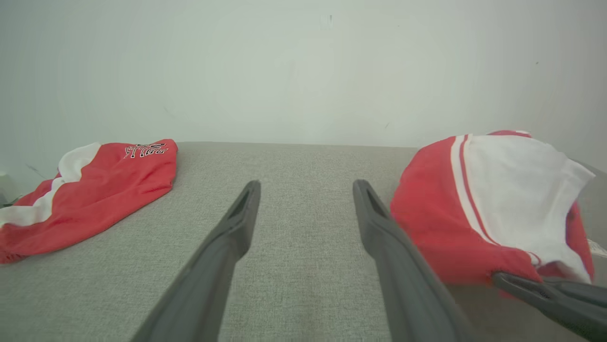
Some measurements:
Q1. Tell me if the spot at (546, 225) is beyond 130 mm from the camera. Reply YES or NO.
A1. YES.

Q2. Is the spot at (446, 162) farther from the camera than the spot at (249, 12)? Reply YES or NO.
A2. NO.

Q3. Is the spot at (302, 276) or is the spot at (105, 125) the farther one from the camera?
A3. spot at (105, 125)

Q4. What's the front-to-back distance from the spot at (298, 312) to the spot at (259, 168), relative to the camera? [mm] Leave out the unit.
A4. 183

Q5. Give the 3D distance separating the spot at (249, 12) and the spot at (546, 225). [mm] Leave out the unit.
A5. 636

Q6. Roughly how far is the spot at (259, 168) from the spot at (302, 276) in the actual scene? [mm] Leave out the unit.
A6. 206

